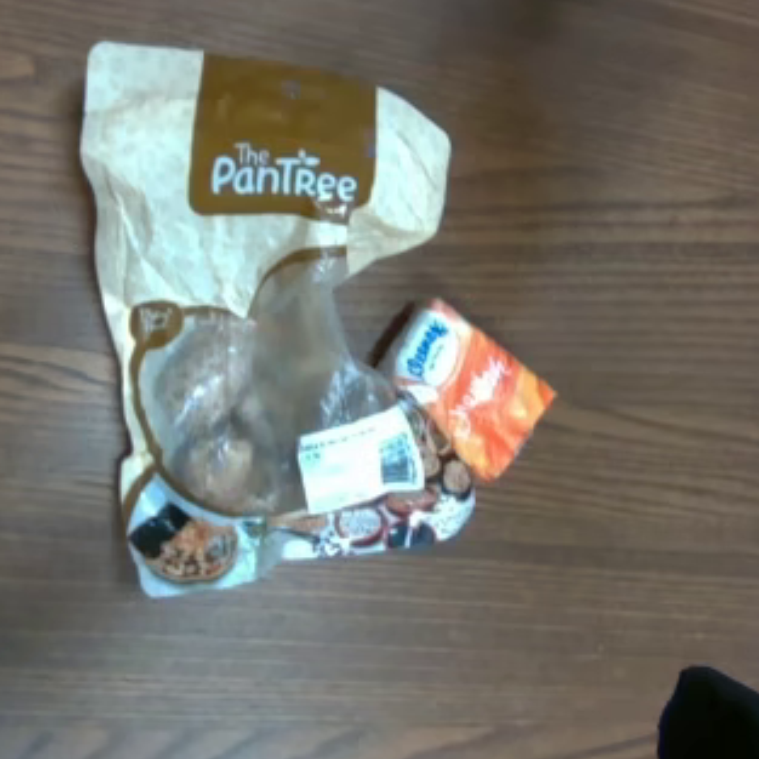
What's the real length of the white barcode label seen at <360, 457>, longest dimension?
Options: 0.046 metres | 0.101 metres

0.046 metres

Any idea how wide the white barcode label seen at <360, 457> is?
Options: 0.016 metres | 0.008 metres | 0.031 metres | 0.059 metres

0.031 metres

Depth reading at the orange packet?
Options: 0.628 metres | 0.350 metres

0.350 metres

